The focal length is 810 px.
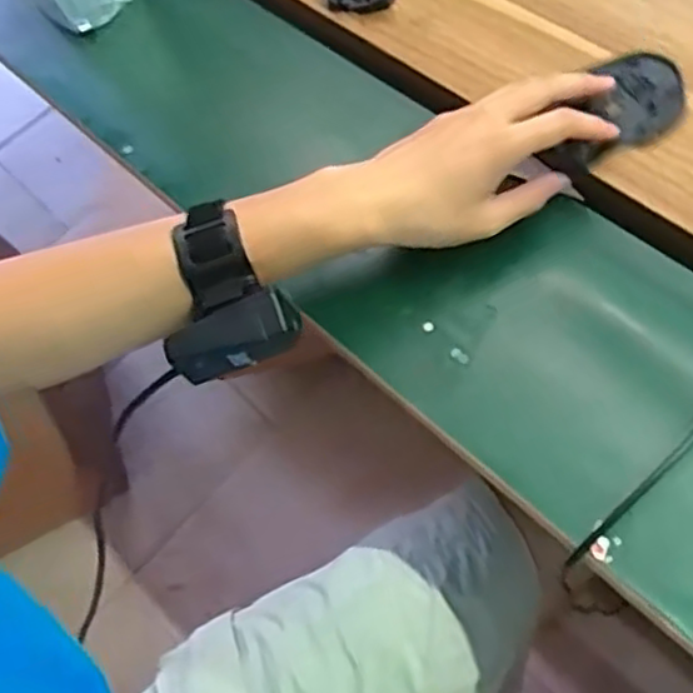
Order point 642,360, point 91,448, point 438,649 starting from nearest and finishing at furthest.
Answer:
point 642,360
point 438,649
point 91,448

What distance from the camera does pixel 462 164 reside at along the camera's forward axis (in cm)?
45.2

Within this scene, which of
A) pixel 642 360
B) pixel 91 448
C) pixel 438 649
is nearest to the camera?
pixel 642 360

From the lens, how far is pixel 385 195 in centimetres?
45.9

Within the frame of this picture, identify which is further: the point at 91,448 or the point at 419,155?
the point at 91,448

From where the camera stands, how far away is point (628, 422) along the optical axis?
1.455 feet

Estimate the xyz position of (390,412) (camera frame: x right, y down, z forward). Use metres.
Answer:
(0.071, 0.093, 1.228)

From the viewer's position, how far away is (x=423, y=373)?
49.0 cm

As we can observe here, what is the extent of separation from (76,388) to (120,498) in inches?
8.14

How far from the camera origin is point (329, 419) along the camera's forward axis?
49.29 inches

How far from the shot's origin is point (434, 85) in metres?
0.56

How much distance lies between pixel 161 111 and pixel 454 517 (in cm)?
38.1

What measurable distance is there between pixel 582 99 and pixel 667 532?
0.26 meters

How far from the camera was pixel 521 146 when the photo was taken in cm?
45.2

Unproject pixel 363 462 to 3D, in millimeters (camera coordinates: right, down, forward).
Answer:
(31, 167, 1251)

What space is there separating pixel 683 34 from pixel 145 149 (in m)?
0.40

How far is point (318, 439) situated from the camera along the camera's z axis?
125.9 cm

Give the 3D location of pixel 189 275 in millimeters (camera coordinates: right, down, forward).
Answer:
(-84, -40, 459)

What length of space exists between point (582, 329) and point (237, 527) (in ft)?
2.98

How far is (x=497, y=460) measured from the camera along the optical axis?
0.46 meters

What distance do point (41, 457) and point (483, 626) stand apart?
826 millimetres

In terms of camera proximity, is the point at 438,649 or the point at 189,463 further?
the point at 189,463

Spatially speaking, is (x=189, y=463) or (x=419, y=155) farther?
(x=189, y=463)
